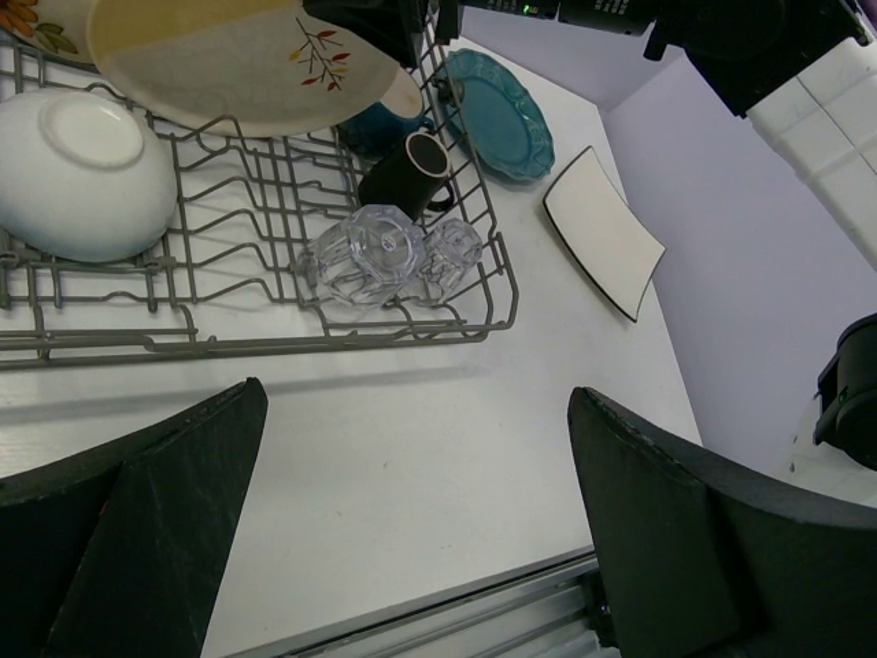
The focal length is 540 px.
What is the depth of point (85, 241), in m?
0.341
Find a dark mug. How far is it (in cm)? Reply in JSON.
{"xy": [406, 178], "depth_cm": 49.1}
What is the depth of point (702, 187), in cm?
85.4
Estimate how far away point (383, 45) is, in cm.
34.7
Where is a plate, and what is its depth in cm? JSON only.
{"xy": [261, 62], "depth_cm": 42.7}
